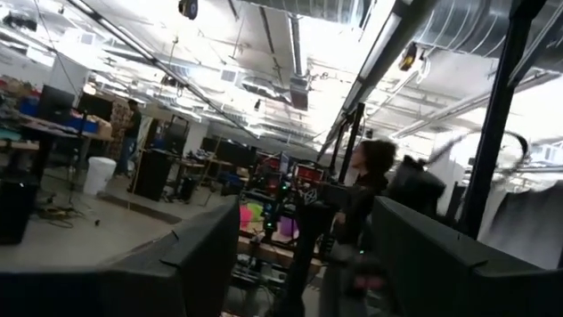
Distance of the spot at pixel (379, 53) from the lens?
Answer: ~2116 mm
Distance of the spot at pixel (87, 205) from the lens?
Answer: ~4154 mm
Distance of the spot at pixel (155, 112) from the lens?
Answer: ~5631 mm
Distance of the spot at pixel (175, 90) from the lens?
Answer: ~5802 mm
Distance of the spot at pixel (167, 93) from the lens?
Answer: ~5793 mm
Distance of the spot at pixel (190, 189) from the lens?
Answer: ~5765 mm
